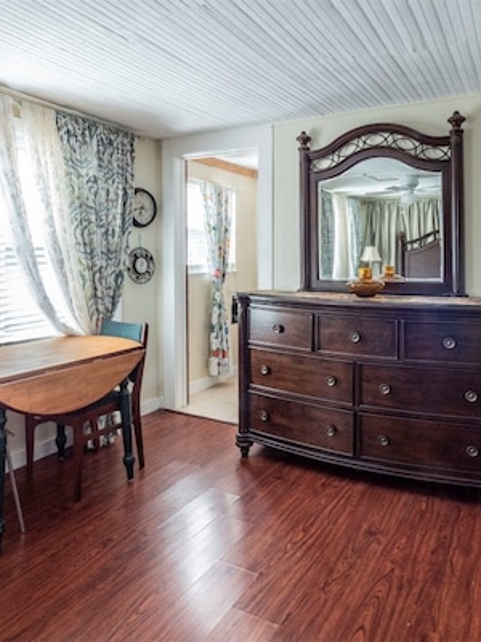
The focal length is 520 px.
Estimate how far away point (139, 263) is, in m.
3.995
